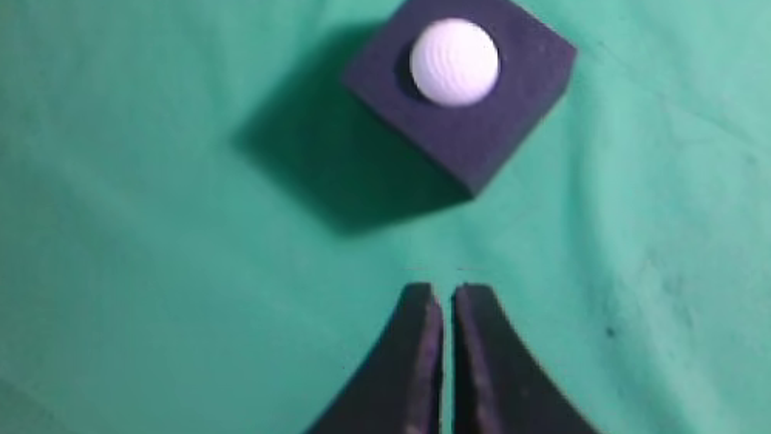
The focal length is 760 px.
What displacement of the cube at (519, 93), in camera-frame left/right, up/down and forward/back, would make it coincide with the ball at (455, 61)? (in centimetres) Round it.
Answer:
3 to the left, then 1 up, then 1 back
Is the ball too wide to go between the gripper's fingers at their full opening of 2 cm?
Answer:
Yep
